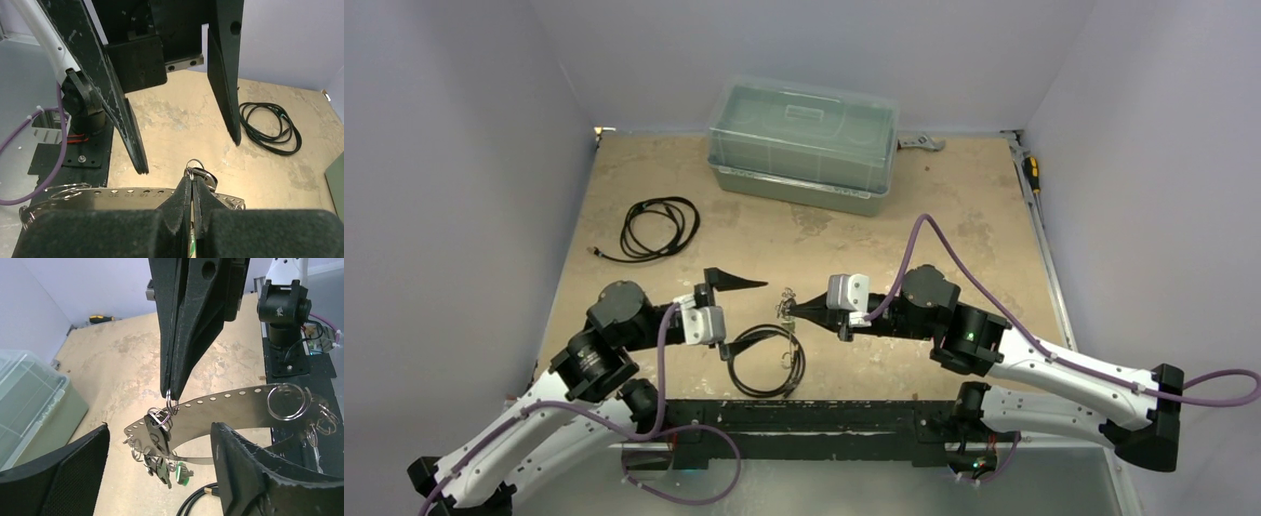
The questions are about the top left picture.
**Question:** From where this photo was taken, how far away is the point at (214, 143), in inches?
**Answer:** 22.0

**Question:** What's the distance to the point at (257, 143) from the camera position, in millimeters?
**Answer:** 584

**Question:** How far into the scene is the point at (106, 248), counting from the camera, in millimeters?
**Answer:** 32

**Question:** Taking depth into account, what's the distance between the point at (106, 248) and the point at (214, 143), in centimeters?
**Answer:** 53.9

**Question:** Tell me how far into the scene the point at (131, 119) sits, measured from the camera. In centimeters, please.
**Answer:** 17.2

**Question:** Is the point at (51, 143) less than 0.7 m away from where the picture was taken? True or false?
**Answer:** True.

